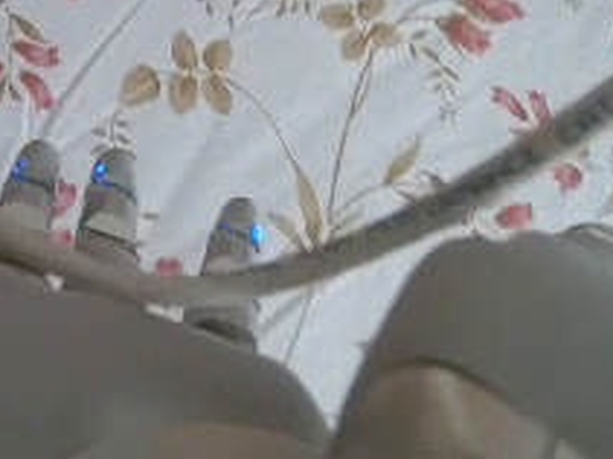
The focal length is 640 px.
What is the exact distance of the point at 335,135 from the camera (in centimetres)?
37.8

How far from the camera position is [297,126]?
37.0cm

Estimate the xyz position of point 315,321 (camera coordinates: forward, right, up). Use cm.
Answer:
(35.0, 0.0, -4.2)

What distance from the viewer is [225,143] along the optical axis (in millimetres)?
351

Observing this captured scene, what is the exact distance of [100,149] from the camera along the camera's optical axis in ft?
1.062

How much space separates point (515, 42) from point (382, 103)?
0.104 meters

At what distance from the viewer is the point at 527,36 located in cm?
44.2

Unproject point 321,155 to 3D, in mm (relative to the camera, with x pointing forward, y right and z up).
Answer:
(371, 5, 39)

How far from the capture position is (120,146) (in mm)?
328

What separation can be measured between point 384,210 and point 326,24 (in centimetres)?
10.7

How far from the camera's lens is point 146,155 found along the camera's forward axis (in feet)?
1.093

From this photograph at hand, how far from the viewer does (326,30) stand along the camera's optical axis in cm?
39.0

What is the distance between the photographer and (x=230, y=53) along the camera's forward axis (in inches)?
14.31

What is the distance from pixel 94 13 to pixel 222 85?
8.2 centimetres

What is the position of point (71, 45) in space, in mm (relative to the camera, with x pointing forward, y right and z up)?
(328, -128, 93)

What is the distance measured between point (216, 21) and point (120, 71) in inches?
2.56
